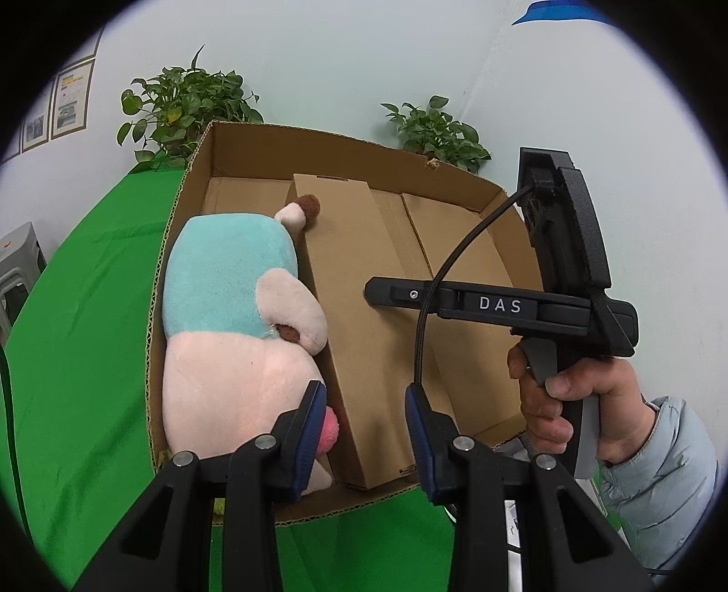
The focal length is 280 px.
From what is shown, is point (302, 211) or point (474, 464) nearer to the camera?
point (474, 464)

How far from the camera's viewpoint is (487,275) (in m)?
0.39

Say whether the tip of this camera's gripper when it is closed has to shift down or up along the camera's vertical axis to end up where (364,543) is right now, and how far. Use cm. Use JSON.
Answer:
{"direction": "down", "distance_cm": 13.9}

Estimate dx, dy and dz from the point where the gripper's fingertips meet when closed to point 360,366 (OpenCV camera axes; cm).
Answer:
(-0.4, -0.2, 4.2)

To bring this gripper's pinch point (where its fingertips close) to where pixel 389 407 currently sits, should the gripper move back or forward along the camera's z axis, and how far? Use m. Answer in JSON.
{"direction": "forward", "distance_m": 0.038}

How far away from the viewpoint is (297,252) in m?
0.21

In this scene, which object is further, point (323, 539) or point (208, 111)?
point (208, 111)

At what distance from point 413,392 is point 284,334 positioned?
0.07 metres

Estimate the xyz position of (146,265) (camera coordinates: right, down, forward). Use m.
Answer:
(-0.299, -0.067, 0.286)

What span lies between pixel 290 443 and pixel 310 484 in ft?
0.17

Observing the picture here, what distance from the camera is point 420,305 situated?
177 mm

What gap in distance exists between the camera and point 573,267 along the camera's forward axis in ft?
0.41

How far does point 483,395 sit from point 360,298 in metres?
0.18

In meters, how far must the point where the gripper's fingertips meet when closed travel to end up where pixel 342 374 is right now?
0.04

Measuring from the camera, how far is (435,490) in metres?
0.06

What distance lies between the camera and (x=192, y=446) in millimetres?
101

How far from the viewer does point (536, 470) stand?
0.06 m

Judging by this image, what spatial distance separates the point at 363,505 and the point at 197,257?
0.546ft

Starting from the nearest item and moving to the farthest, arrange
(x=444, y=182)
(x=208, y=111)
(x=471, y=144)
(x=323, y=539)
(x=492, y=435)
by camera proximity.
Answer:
(x=323, y=539), (x=492, y=435), (x=444, y=182), (x=208, y=111), (x=471, y=144)

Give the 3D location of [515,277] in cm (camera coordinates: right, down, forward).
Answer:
(24.1, -6.1, 40.5)

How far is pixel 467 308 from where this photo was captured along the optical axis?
150 mm

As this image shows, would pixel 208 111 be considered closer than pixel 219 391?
No

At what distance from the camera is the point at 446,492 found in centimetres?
6.4

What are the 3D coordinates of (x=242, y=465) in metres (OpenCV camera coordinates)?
(-0.036, 0.043, 0.066)

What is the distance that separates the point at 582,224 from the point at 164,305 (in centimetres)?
23.9

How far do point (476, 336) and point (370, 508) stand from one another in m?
0.22

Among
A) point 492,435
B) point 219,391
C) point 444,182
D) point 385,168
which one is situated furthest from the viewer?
point 444,182
